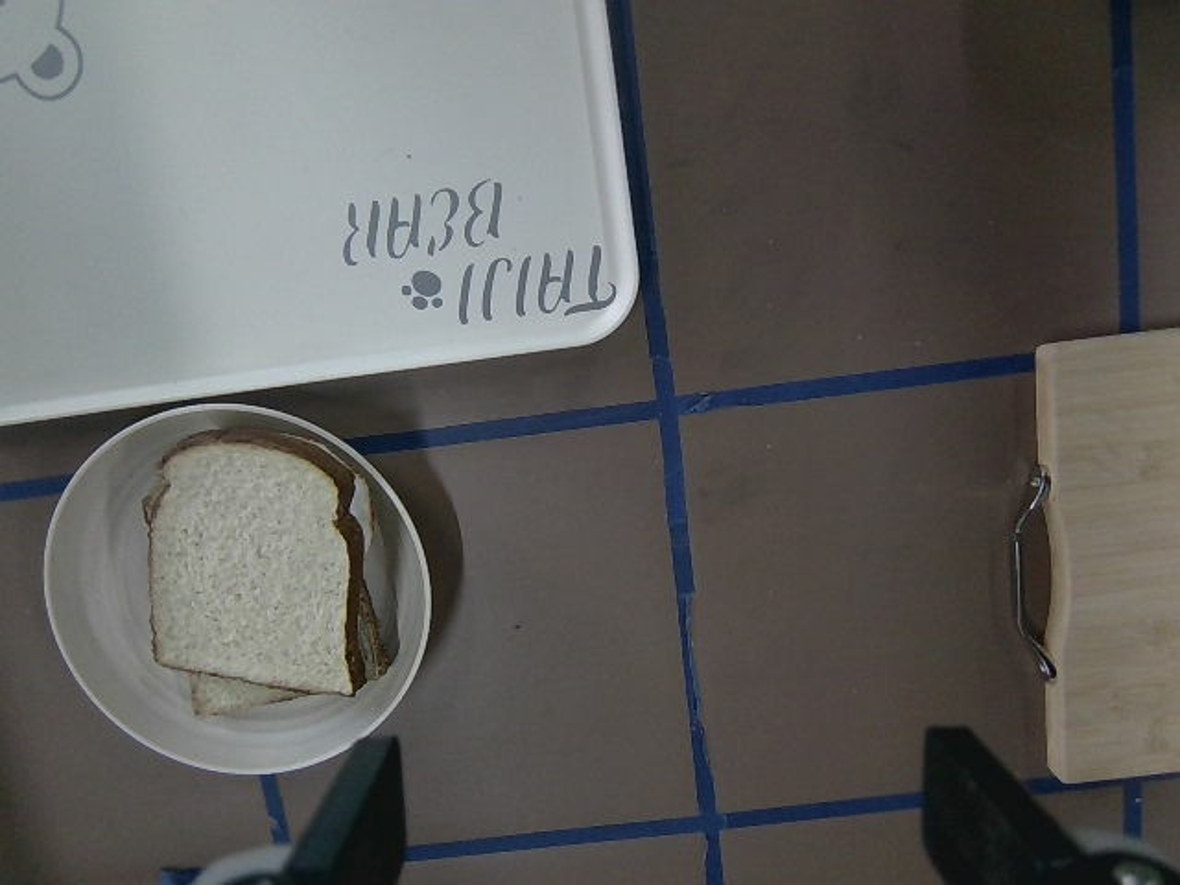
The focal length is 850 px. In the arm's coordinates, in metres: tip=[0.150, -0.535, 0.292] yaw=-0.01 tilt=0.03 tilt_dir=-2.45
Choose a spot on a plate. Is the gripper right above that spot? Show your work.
Plate: pixel (96, 548)
Where the gripper would land: (632, 489)
Offset right in the picture ≈ -0.285 m
Offset up in the picture ≈ -0.026 m
Picture right, in the arm's axes = (cos(yaw), sin(yaw)) = (cos(-0.01), sin(-0.01)) = (1.000, -0.010)
Picture up, in the arm's axes = (-sin(yaw), cos(yaw)) = (0.010, 1.000)
Move = offset right × picture right + offset up × picture up = -0.285 × (1.000, -0.010) + (-0.026) × (0.010, 1.000) = (-0.285, -0.023) m
Goal = tip + move = (0.150, -0.535) + (-0.285, -0.023) = (-0.135, -0.558) m
Distance to move = √((-0.285)² + (-0.023)²) = 0.286 m
Lined up (within 0.02 m)? 0.286 ≥ 0.02, so no
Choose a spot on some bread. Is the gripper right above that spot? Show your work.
Bread: pixel (255, 539)
Where the gripper would land: (632, 489)
Offset right in the picture ≈ -0.183 m
Offset up in the picture ≈ -0.014 m
Picture right, in the arm's axes = (cos(yaw), sin(yaw)) = (cos(-0.01), sin(-0.01)) = (1.000, -0.010)
Picture up, in the arm's axes = (-sin(yaw), cos(yaw)) = (0.010, 1.000)
Move = offset right × picture right + offset up × picture up = -0.183 × (1.000, -0.010) + (-0.014) × (0.010, 1.000) = (-0.183, -0.012) m
Goal = tip + move = (0.150, -0.535) + (-0.183, -0.012) = (-0.033, -0.547) m
Distance to move = √((-0.183)² + (-0.012)²) = 0.183 m
Lined up (within 0.02 m)? 0.183 ≥ 0.02, so no
